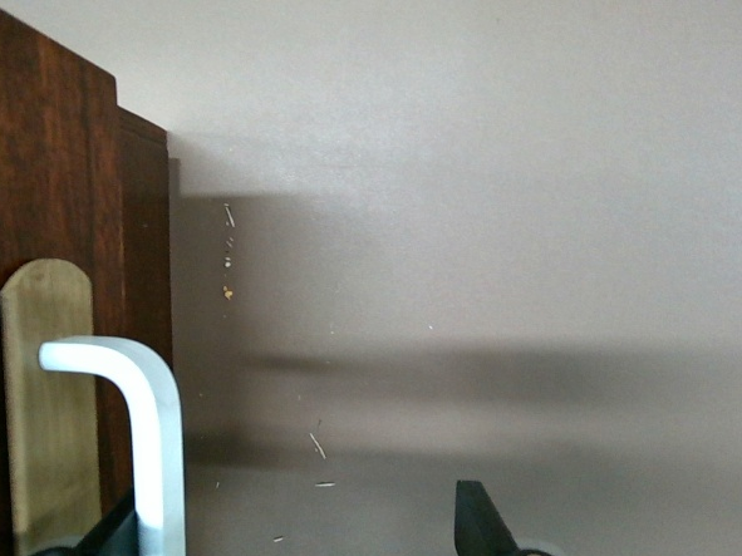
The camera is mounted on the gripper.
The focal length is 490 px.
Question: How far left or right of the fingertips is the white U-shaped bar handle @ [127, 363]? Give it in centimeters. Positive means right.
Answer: -4.4

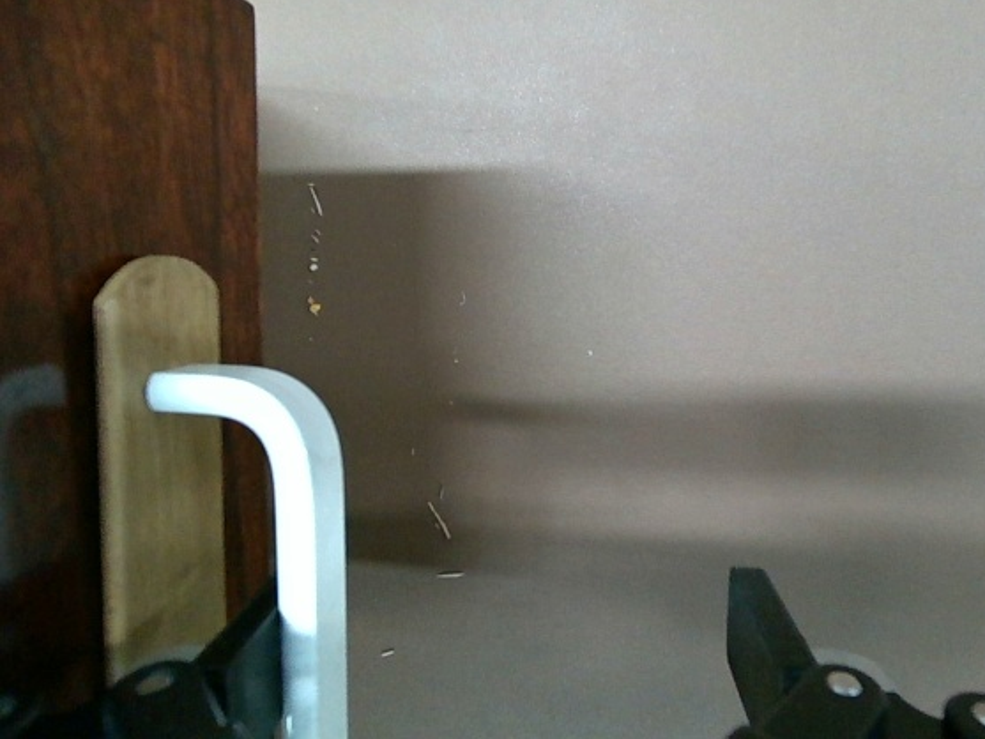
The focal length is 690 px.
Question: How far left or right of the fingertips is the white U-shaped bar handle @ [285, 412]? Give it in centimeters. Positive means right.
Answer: -4.0

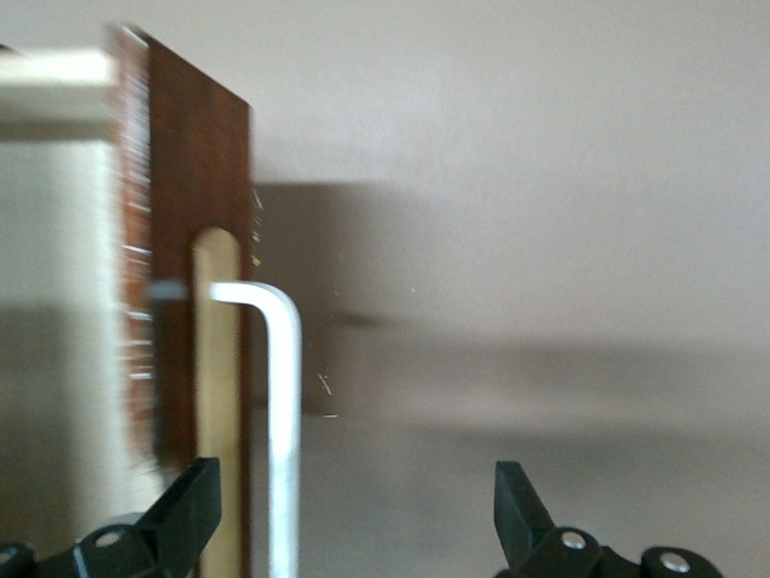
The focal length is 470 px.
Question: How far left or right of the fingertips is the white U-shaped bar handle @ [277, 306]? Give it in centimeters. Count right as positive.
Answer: -2.8

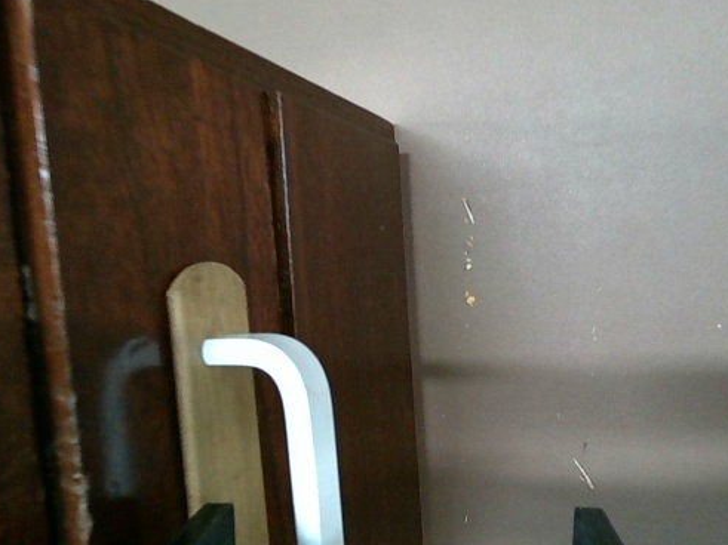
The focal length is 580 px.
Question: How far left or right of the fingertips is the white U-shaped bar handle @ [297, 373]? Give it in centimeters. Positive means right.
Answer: -2.6

